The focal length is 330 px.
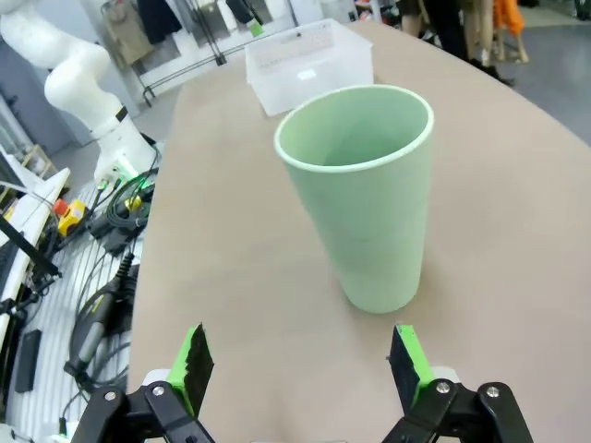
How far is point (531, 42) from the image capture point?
2.263 metres

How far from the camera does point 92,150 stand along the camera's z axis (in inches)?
132.92

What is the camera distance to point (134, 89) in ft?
11.178

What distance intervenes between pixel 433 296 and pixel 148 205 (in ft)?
2.202

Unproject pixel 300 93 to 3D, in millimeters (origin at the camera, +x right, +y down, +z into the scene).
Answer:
(5, -229, 516)

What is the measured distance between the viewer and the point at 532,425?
0.165 metres

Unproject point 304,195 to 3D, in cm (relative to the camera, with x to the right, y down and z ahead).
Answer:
(0.4, -2.1, 17.7)

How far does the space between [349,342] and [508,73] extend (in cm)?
266.8

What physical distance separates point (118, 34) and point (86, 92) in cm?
333.8

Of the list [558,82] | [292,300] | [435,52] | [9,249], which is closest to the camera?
[292,300]

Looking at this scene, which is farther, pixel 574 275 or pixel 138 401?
pixel 574 275

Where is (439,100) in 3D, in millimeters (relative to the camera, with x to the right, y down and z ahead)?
(212, -201, 445)

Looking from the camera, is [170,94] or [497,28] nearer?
[497,28]

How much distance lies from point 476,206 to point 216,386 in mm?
296

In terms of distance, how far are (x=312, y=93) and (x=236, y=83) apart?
0.284 metres

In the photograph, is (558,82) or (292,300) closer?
(292,300)

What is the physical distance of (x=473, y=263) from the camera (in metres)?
0.266

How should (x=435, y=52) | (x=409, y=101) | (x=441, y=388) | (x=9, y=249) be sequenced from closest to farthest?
(x=441, y=388) → (x=409, y=101) → (x=435, y=52) → (x=9, y=249)

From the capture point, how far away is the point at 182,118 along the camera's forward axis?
2.205 ft

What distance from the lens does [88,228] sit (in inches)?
27.79

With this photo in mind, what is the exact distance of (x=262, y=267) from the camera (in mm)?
332

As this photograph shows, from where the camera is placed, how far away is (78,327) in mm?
534

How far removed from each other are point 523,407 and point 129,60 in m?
4.159
